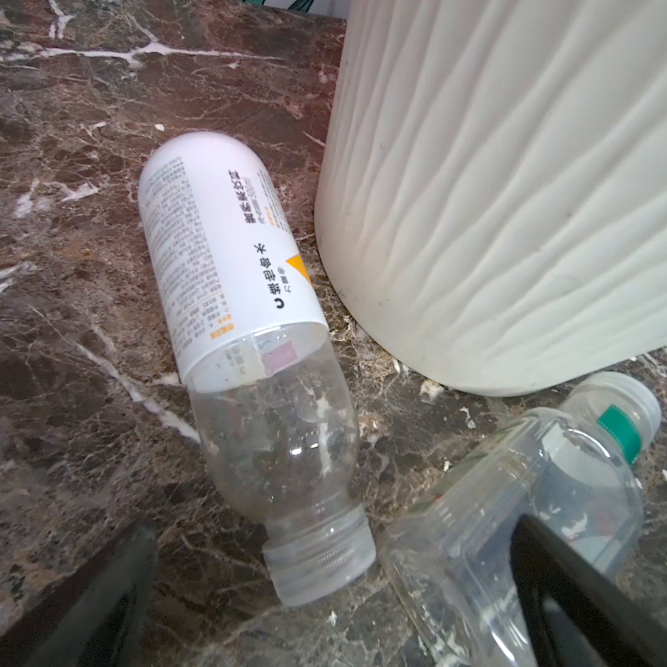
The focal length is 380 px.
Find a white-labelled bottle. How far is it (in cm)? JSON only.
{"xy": [261, 376], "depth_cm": 13.9}
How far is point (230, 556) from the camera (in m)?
0.161
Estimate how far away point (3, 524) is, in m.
0.148
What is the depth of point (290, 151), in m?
0.282
